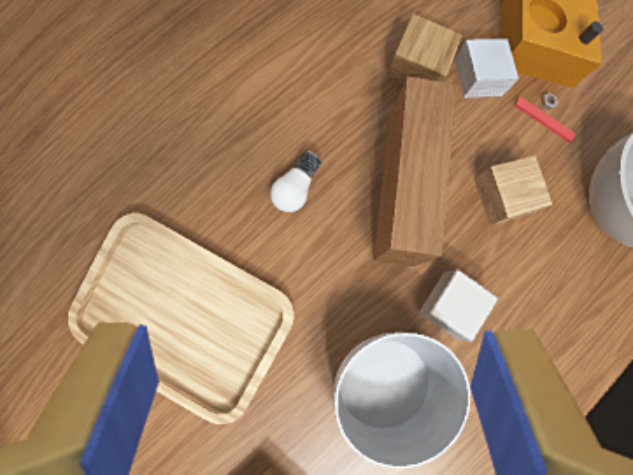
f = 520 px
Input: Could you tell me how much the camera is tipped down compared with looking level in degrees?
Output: 82 degrees
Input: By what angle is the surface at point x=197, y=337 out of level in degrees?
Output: 0 degrees
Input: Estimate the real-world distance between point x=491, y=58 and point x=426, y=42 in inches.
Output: 2.2 inches
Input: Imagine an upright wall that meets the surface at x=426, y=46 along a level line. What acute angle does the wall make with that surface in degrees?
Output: 90 degrees
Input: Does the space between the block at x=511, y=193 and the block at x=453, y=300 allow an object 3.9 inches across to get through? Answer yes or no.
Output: no
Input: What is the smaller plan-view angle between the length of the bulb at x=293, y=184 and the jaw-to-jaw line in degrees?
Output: 58 degrees
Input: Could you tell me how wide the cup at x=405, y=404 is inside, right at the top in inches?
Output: 3.3 inches
